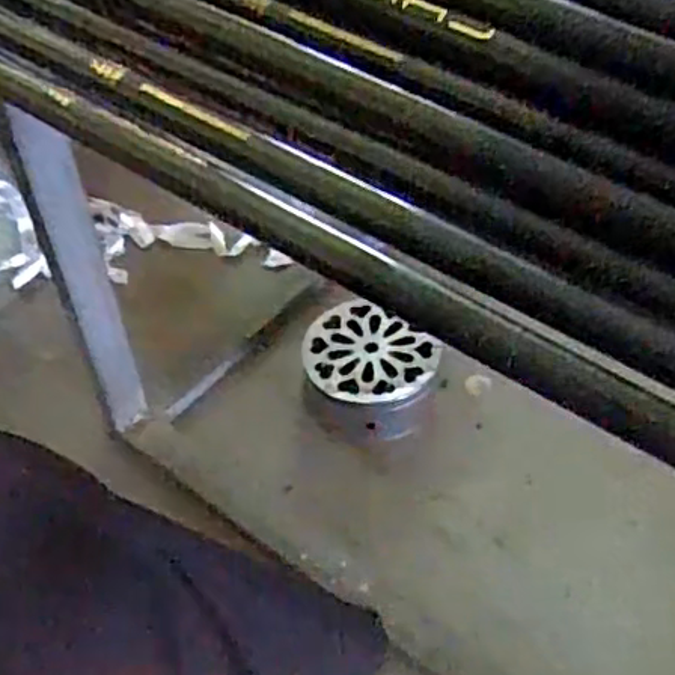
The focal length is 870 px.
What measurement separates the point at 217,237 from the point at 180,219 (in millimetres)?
53

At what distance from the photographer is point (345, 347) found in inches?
33.47

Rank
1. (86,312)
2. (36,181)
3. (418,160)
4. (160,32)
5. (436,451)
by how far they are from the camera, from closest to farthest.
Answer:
(418,160)
(160,32)
(36,181)
(86,312)
(436,451)

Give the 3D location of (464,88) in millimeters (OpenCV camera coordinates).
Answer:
(46, -89, 314)

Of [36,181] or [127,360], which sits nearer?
[36,181]

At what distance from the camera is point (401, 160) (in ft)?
1.01

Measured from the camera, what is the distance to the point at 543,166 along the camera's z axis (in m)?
0.29

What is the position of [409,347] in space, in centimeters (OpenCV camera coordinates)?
(7.0, 1.0, 84.5)

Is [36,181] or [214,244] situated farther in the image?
[214,244]

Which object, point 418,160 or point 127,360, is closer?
point 418,160

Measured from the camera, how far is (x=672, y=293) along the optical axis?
267 mm

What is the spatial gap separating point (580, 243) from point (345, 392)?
0.55 meters

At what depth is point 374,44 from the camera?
32.7 centimetres

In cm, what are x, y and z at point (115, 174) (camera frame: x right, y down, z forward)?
(-25.6, -18.9, 102.5)

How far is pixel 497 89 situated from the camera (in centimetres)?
30.9

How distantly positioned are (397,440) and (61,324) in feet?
1.27

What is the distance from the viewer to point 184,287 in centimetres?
99.6

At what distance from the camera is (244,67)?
332 mm

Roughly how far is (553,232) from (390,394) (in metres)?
0.54

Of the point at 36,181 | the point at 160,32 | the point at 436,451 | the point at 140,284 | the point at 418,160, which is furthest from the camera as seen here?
the point at 140,284

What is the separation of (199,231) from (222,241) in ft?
0.10

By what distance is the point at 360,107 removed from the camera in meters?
0.32

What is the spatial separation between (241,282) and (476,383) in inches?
11.55
